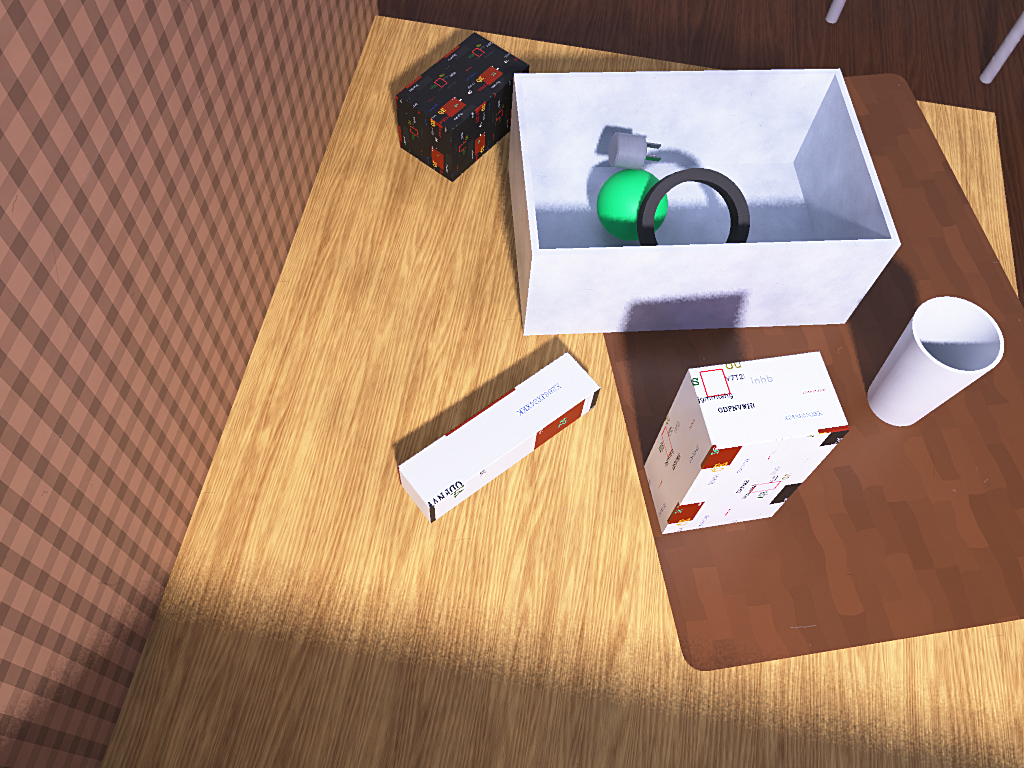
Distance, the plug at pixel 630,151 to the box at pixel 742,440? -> 33.2 centimetres
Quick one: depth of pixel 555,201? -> 86.3 centimetres
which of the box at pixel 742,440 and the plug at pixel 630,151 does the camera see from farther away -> the plug
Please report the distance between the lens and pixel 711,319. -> 79.1 centimetres
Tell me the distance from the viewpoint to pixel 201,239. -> 62.6 centimetres
